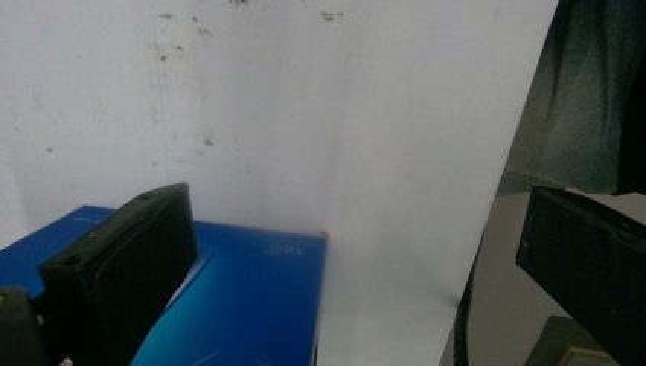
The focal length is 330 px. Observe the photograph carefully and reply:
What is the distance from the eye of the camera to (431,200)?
29.8 centimetres

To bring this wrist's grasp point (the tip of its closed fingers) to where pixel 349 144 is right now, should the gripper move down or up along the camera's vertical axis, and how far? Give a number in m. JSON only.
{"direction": "up", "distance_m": 0.041}

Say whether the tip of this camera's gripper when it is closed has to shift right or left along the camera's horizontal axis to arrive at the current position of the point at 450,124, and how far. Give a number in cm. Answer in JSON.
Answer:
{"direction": "right", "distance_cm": 9.5}

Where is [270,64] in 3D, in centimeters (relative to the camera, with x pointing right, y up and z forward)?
(-4.3, 9.5, 26.4)

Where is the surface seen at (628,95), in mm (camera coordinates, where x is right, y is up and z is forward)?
(317, 91, 341)

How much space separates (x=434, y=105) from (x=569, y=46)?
0.726 ft

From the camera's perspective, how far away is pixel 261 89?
272 millimetres

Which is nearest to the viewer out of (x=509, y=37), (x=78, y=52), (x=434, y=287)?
(x=509, y=37)

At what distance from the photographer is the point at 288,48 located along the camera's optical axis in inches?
10.19

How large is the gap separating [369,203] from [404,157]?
5.2cm

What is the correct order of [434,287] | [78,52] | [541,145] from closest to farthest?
[78,52]
[434,287]
[541,145]

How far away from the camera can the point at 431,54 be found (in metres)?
0.253

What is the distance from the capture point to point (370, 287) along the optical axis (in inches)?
13.31

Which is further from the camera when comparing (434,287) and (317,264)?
(434,287)

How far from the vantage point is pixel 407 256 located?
1.056 feet

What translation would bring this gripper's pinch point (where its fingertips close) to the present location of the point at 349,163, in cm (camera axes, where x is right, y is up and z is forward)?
(1.3, 2.4, 17.7)

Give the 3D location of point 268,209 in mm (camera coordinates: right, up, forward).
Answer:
(-52, -25, 313)

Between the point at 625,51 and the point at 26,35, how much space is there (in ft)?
1.826

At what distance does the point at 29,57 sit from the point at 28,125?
0.062m

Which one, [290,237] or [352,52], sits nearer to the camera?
[352,52]

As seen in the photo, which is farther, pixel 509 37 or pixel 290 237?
pixel 290 237

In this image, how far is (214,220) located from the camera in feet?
1.055

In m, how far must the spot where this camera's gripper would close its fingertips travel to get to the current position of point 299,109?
0.179

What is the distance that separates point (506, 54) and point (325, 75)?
5.47 inches

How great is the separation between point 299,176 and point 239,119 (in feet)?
0.232

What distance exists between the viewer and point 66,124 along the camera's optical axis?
0.970ft

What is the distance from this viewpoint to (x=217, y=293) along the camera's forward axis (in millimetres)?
244
